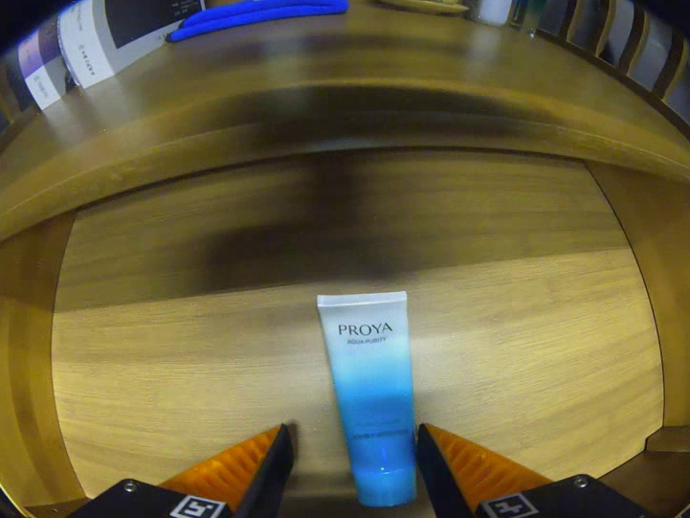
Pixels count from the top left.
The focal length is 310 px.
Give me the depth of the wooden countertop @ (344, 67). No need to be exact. 4 in.
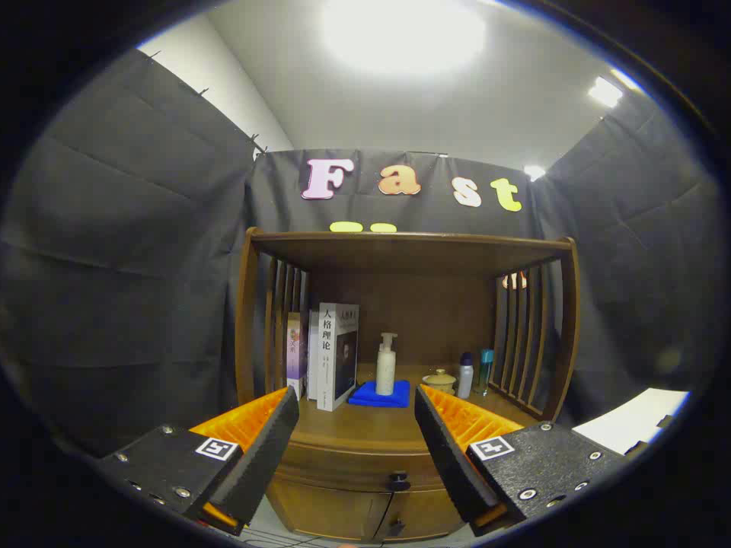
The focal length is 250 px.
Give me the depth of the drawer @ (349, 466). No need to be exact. 11 in.
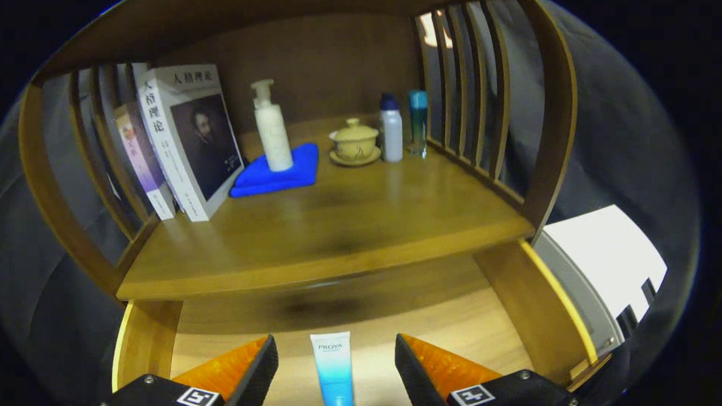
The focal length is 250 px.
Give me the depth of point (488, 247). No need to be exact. 9 in.
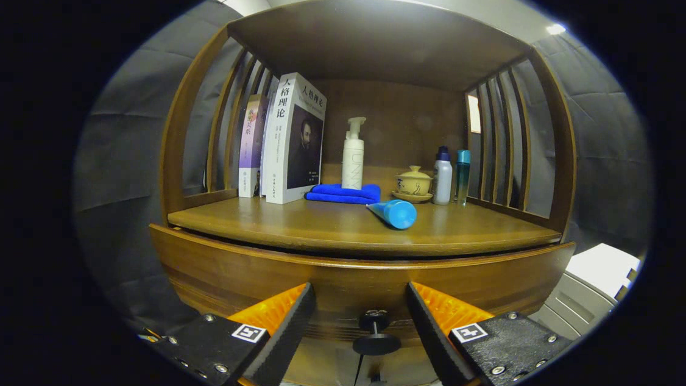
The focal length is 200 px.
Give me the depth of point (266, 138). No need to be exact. 13 in.
